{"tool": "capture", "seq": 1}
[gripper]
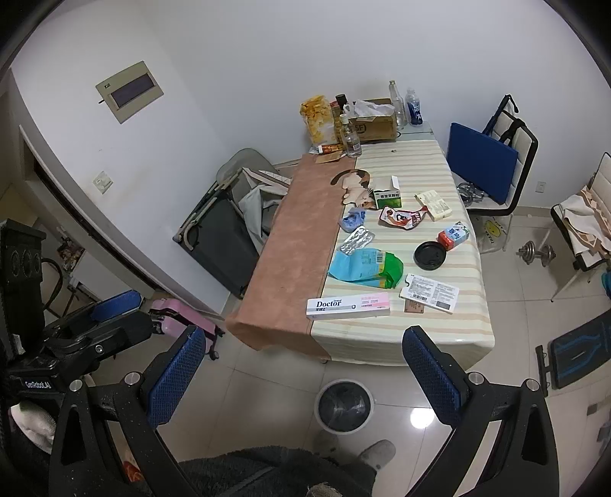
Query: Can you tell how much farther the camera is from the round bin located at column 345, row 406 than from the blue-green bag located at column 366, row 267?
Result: Approximately 38.4cm
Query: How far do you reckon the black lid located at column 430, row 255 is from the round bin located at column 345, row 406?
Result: Approximately 85.1cm
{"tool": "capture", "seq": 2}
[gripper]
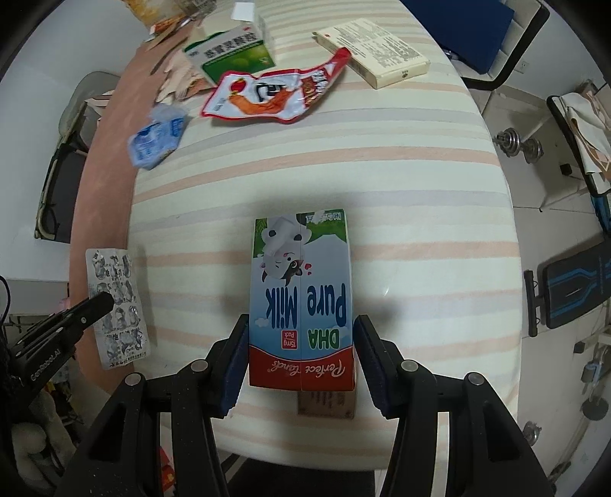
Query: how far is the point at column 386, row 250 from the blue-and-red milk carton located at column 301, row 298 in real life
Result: Approximately 9.8cm
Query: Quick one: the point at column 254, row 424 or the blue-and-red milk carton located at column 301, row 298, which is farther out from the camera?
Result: The point at column 254, row 424
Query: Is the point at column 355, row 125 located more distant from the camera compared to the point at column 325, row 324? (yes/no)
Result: Yes
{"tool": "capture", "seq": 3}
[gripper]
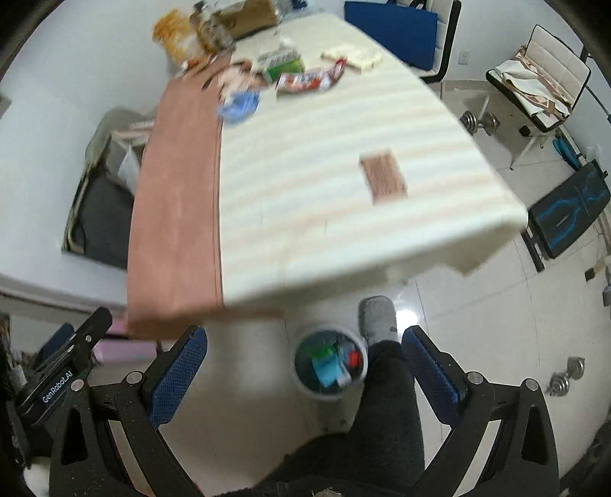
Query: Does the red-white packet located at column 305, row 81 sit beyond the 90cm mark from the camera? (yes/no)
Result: No
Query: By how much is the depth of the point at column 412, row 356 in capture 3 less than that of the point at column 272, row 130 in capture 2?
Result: 10.8cm
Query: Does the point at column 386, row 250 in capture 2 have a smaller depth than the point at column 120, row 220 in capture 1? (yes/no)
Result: Yes
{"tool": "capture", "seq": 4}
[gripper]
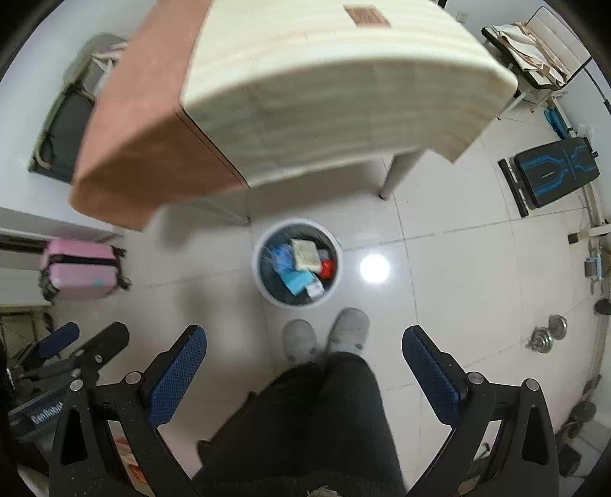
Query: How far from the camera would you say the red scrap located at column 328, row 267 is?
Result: Approximately 69.7cm
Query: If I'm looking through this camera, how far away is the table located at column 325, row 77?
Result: Approximately 21.0cm
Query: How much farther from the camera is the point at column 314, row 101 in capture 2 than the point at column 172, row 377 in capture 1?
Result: 11.4cm
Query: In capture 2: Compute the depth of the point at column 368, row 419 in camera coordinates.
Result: Approximately 16.0cm
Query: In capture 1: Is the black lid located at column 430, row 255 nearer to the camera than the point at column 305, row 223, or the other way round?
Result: The black lid located at column 430, row 255
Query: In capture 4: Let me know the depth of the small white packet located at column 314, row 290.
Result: Approximately 67.0cm
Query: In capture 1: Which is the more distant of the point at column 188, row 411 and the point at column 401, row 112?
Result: The point at column 188, row 411
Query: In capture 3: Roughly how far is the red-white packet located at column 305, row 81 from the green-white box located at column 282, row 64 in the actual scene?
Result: Approximately 6.9cm
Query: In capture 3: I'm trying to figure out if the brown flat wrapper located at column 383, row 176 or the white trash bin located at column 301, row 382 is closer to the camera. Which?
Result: The brown flat wrapper
